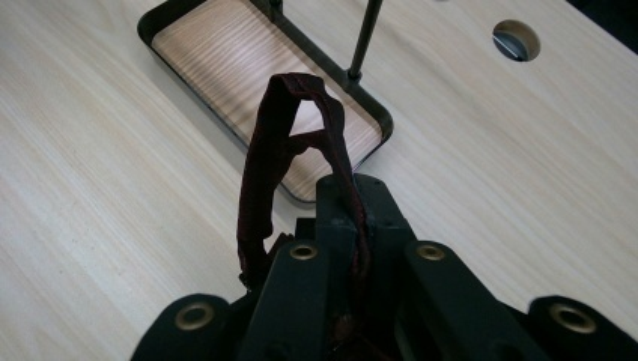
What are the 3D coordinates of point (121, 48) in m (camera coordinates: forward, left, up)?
(0.278, 0.169, 0.114)

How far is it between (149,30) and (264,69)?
0.318ft

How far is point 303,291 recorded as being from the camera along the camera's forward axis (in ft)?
0.203

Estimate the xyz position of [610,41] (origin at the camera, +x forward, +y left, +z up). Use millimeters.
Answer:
(330, -297, 142)

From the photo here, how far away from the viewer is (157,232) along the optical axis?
0.240 meters

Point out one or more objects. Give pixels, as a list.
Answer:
- strap [289,143]

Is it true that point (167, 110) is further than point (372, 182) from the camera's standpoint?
Yes

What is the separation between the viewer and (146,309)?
0.225m

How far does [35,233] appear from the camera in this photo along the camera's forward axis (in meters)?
0.232

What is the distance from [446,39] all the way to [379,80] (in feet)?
0.274

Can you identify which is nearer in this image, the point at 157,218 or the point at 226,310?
the point at 226,310

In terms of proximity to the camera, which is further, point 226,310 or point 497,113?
point 497,113

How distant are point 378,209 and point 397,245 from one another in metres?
0.012

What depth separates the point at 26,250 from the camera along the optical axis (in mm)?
228

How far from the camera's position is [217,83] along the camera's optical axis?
268mm

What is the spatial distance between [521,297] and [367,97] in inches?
7.77

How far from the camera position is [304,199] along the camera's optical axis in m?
0.253

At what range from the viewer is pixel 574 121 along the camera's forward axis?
0.300 metres
